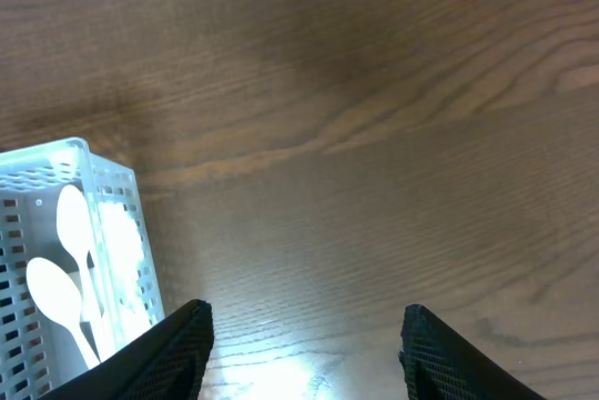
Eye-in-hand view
The sideways correction needed to align the end effector with the white basket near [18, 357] is 9.1 in to the left.
Measured from the fingertips, the spoon near [53, 289] is 11.9 in away.
The forward distance from the fingertips along the gripper's pointing direction to the white basket is 5.3 in.
